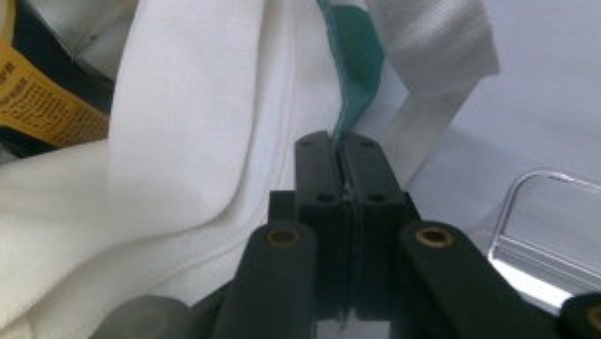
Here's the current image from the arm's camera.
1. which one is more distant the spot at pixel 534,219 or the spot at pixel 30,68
the spot at pixel 534,219
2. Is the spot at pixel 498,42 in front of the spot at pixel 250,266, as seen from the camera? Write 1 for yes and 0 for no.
0
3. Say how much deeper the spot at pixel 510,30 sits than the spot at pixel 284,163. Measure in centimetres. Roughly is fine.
8 centimeters
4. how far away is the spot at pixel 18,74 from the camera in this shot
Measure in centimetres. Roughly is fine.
14 centimeters
